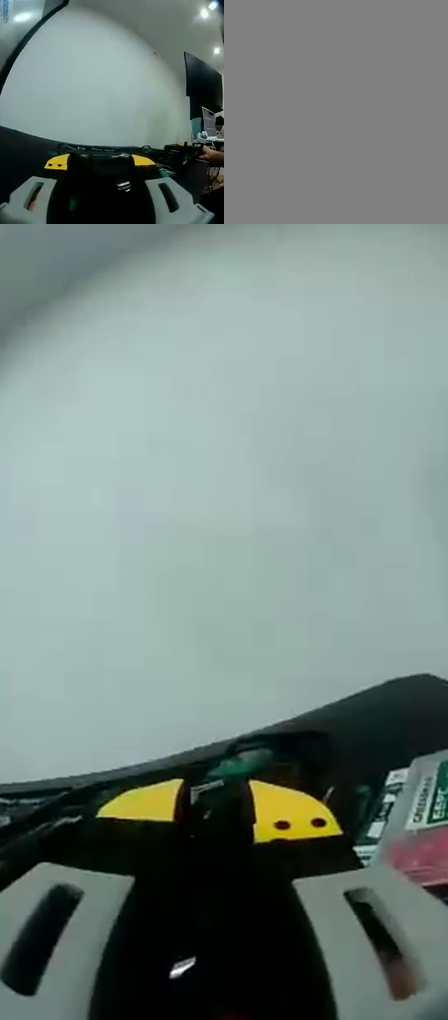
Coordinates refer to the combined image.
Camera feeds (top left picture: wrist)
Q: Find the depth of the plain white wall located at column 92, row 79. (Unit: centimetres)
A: It's 73.8 cm away.
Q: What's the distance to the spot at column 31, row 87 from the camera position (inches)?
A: About 18.7 in from the camera.
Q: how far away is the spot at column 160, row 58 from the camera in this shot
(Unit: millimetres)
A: 1574 mm.
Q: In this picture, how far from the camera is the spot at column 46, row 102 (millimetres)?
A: Roughly 536 mm.
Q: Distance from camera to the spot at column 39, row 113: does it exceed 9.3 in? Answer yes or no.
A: Yes
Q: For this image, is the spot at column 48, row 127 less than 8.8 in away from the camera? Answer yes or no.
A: No
